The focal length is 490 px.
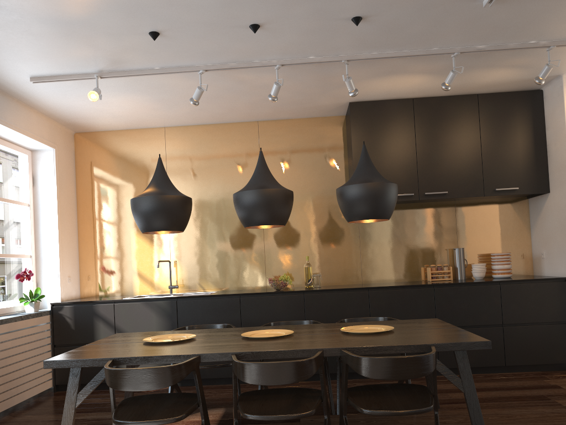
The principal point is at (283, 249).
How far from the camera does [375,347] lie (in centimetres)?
269

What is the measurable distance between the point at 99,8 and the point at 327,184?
120 inches

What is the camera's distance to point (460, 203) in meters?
5.42

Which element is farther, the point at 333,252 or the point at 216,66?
the point at 333,252

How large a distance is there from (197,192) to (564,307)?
3950mm

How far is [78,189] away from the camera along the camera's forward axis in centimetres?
562

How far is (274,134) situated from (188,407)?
3609 millimetres

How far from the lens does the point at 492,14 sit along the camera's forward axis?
3351mm

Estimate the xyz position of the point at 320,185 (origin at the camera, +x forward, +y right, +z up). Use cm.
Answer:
(550, 43, 72)

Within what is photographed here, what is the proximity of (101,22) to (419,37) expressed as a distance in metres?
2.26

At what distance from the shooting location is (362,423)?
347cm

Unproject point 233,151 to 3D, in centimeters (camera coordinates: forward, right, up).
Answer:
(555, -56, 110)

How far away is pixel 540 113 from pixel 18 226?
169ft

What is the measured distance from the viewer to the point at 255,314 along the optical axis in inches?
188

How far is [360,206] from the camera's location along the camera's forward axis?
312 centimetres

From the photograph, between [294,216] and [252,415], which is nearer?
[252,415]

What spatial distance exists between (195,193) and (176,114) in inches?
35.1

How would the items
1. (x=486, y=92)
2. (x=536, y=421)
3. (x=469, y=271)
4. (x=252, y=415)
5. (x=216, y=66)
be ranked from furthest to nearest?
1. (x=469, y=271)
2. (x=486, y=92)
3. (x=216, y=66)
4. (x=536, y=421)
5. (x=252, y=415)

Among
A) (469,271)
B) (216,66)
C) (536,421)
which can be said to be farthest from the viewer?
(469,271)

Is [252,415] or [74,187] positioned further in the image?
[74,187]

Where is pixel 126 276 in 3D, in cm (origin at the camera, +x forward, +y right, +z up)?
(557, -178, -31)

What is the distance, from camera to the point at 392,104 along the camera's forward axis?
5.02 m

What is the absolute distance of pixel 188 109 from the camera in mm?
5015
